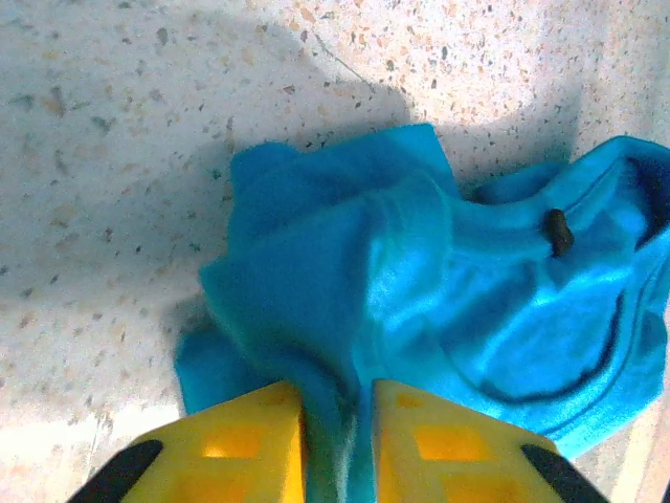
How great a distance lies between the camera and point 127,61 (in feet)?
0.312

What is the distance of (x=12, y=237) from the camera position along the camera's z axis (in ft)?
0.298

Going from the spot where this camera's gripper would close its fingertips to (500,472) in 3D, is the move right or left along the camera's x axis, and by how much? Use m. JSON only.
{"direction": "right", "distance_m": 0.022}

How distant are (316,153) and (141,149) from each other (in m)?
0.045

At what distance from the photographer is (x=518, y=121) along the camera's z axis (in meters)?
0.185

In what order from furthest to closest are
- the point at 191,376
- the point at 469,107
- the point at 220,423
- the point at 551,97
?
the point at 551,97
the point at 469,107
the point at 191,376
the point at 220,423

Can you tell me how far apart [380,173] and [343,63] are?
38 mm

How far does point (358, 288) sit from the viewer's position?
89 mm

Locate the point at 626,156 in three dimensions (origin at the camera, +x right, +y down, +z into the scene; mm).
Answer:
(133, -43, 183)

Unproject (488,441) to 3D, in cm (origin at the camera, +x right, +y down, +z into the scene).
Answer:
(2.4, 3.0, 6.4)

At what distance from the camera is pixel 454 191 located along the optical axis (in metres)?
0.138

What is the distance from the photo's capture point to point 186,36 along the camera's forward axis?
10.1cm

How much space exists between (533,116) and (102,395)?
204mm

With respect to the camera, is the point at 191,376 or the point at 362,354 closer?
the point at 362,354

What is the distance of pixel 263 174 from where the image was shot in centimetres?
11.0

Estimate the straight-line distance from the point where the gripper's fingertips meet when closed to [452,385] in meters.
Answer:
0.044

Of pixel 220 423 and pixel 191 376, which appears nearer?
pixel 220 423

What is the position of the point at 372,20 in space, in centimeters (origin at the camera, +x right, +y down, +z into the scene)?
(1.2, -7.4, 12.9)

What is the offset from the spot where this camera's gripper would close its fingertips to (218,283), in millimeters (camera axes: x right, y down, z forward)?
(-28, -27, 1)

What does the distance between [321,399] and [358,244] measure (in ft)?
0.112

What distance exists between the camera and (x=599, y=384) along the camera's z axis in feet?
0.535

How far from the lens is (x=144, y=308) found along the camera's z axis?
0.112 metres

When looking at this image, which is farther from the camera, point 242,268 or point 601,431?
point 601,431

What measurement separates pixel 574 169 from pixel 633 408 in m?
0.112

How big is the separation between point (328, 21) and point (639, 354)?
7.59 inches

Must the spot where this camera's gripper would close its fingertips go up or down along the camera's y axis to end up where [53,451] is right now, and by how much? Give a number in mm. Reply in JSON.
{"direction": "down", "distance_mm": 19}

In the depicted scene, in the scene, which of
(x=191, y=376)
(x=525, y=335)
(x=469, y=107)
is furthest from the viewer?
(x=469, y=107)
